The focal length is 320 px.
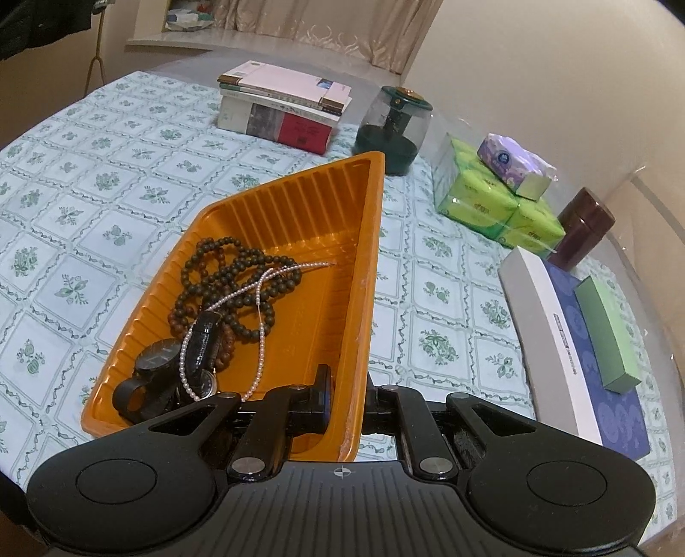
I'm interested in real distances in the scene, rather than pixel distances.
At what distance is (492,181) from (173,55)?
1.582 m

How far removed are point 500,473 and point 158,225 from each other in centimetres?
38.8

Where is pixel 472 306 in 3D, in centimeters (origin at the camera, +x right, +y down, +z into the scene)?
(17.5, 1.4, 40.5)

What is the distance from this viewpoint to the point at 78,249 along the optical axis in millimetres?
265

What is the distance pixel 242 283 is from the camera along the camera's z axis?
0.250 m

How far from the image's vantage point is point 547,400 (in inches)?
12.39

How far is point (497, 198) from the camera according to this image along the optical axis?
491 mm

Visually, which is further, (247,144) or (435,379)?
(247,144)

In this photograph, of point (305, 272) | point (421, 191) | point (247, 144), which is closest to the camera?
point (305, 272)

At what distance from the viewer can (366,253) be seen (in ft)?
0.500

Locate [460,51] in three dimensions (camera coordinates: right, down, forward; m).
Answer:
(0.476, -0.983, 0.942)

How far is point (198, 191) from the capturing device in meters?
0.381

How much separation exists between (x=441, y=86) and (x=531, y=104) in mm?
413

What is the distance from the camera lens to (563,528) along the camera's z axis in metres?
0.032

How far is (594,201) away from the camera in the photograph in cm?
49.2

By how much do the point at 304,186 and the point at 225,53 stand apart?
3.539ft

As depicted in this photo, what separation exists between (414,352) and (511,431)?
0.871 feet

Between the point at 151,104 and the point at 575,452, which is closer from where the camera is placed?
the point at 575,452

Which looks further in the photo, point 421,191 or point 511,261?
point 421,191

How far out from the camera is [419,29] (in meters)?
1.324

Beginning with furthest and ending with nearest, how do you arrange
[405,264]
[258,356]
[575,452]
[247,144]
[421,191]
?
[421,191] > [247,144] > [405,264] > [258,356] > [575,452]

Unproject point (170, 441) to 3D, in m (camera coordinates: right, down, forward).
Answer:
(-0.038, 0.032, 0.059)

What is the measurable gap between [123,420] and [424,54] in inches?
56.02
